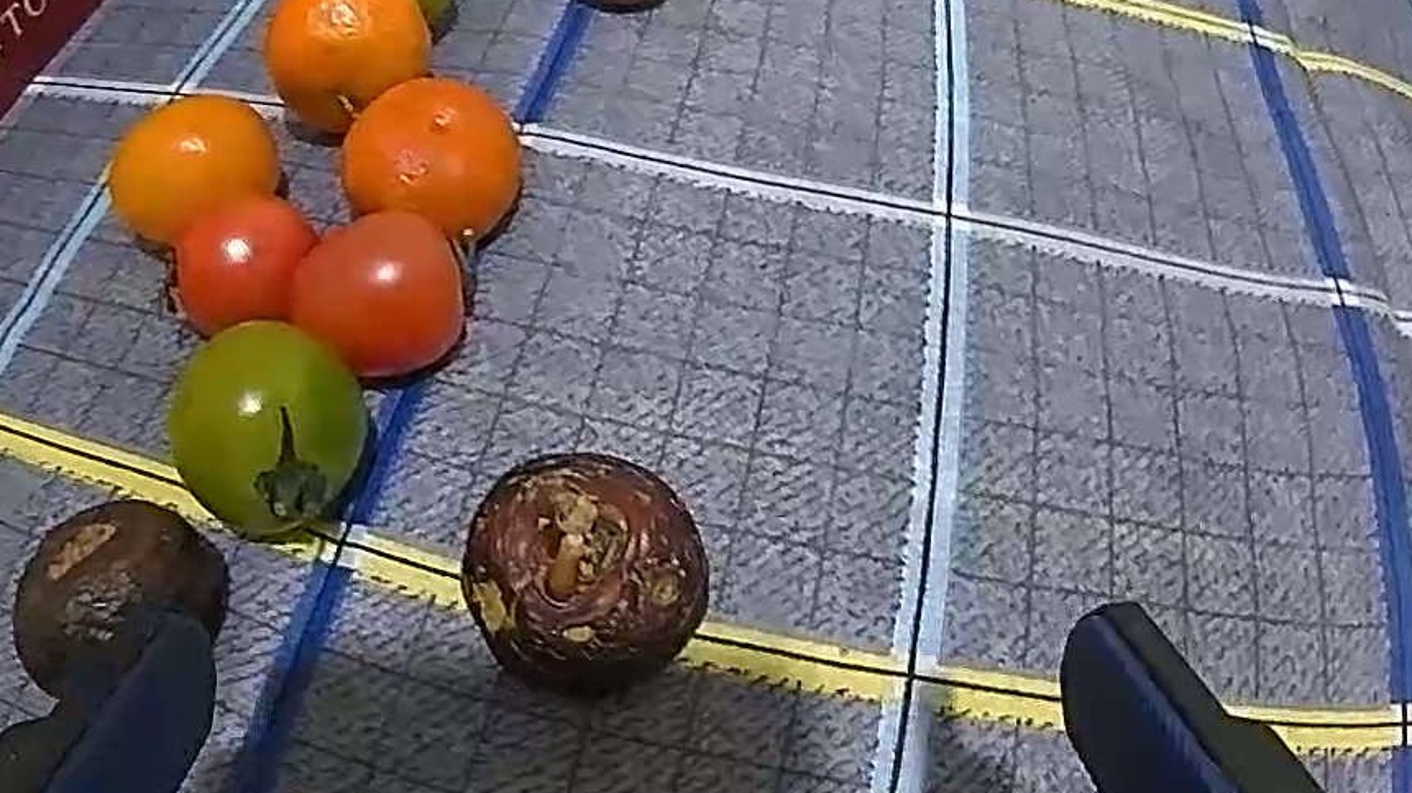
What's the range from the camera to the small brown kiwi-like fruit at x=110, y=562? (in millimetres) Roughly 146 millimetres from the viewpoint.
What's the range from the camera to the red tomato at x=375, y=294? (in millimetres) Roughly 181 millimetres from the viewpoint.
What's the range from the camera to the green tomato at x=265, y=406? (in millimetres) Roughly 157 millimetres from the viewpoint.
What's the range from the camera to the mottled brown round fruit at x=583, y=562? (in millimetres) Roughly 149 millimetres from the viewpoint.
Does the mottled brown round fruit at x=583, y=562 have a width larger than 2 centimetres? yep
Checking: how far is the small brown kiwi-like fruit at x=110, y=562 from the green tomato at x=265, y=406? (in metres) It's about 0.038 metres.
